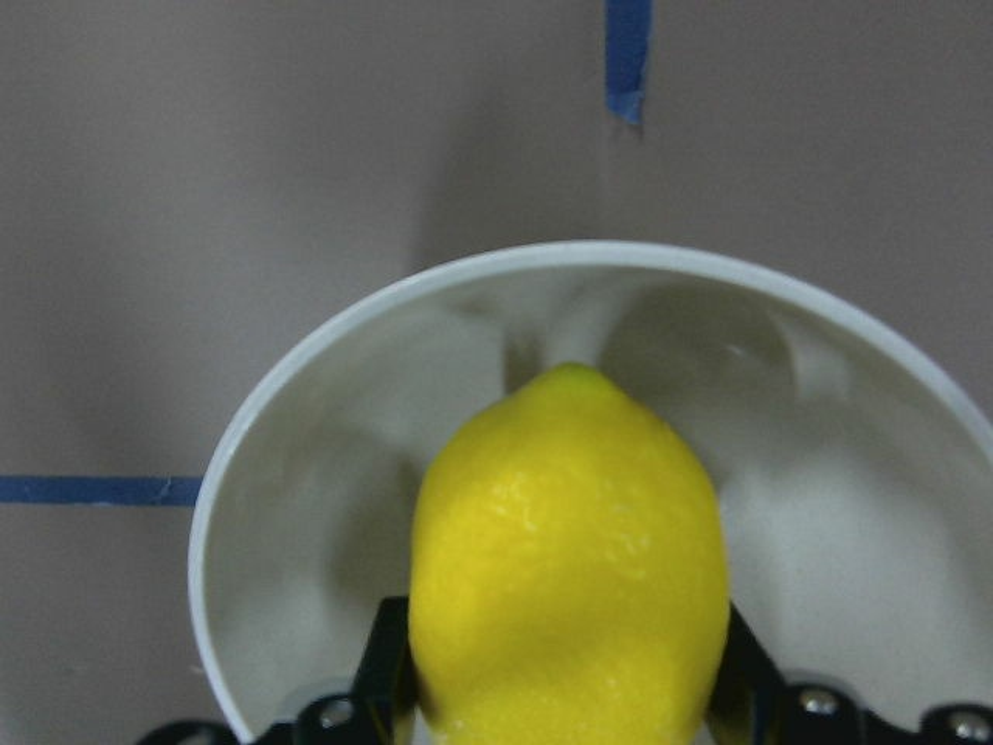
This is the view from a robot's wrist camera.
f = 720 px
**Do you need to move left to be aligned with the bowl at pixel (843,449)? True or false?**
false

**Per the end effector's camera, does it need to go up or down to point at the bowl?**
up

**how much sideways and how much vertical for the gripper to target the lemon
(Unit: mm) Count right and up as positive.**
(0, 22)

